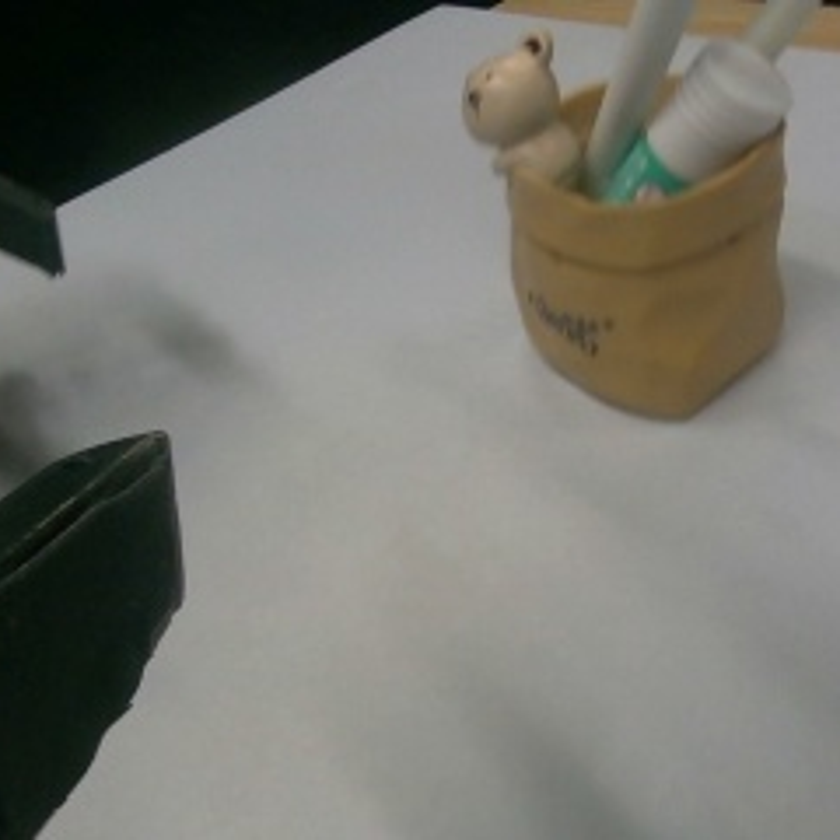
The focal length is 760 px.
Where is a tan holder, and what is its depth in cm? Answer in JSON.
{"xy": [645, 278], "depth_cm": 19.6}
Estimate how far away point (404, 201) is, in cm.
38.1
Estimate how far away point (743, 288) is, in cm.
20.6
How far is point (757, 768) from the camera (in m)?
0.159
